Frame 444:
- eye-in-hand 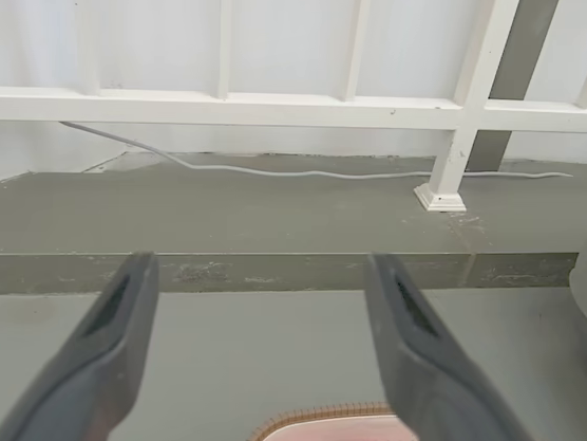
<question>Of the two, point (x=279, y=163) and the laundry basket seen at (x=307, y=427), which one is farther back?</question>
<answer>point (x=279, y=163)</answer>
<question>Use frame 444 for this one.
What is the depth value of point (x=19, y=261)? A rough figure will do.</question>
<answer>711 millimetres</answer>
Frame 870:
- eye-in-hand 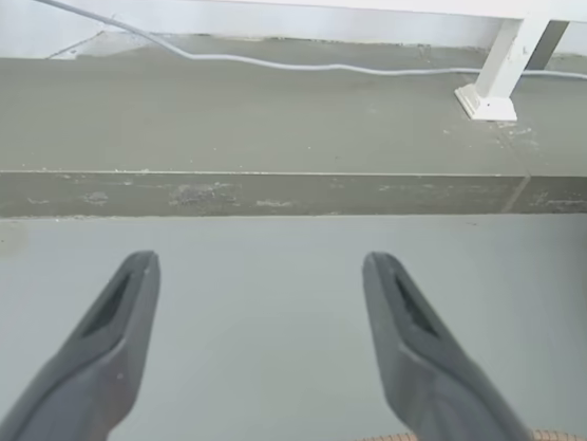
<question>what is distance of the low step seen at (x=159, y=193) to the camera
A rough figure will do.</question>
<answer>621 millimetres</answer>
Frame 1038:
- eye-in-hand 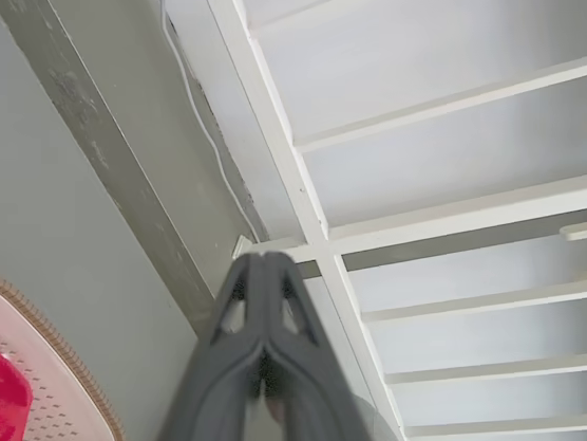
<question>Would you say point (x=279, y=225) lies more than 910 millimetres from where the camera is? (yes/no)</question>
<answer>yes</answer>
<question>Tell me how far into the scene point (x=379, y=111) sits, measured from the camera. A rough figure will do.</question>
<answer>1054 millimetres</answer>
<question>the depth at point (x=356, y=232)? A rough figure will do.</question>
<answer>930 millimetres</answer>
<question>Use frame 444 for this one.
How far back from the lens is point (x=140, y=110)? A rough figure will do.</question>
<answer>755 millimetres</answer>
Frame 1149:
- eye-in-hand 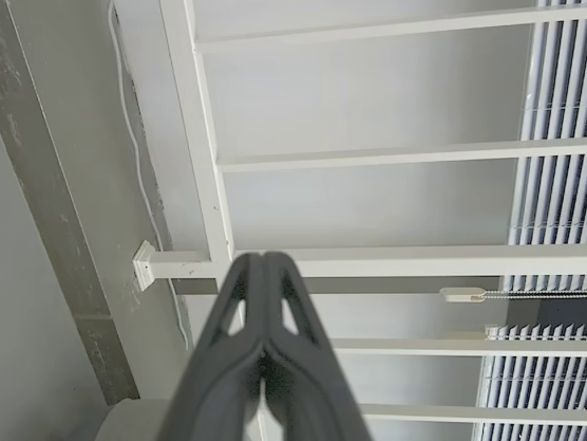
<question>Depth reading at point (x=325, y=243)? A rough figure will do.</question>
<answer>1172 millimetres</answer>
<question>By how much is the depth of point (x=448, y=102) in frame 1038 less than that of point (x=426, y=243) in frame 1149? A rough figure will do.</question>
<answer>386 millimetres</answer>
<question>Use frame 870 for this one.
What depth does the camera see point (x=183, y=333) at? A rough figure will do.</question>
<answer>548 millimetres</answer>
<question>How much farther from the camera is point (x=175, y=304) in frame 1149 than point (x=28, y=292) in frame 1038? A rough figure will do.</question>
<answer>567 millimetres</answer>
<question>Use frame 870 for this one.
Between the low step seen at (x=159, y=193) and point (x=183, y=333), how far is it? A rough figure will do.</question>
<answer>178 millimetres</answer>
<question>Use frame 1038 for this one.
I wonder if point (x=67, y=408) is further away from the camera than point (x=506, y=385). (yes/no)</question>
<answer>no</answer>
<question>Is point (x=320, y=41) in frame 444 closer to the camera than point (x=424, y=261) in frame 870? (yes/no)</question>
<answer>no</answer>
